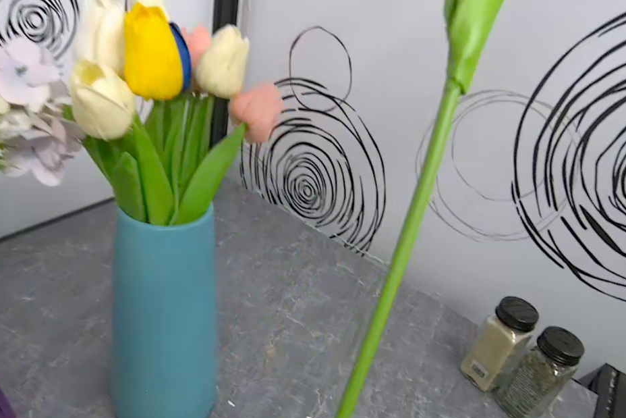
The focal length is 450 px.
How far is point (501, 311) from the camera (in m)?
0.502
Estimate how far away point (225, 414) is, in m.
0.464
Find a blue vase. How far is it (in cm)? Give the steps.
Location: (166, 291)
Endpoints: (112, 322), (216, 322)
Size in pixels = 216 − 112 = 104 px
Actual size ≈ 8.2 cm
Distance = focal length × actual size / size in pixels = 450 × 8.2 / 104 = 35.5 cm
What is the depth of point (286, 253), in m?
0.692
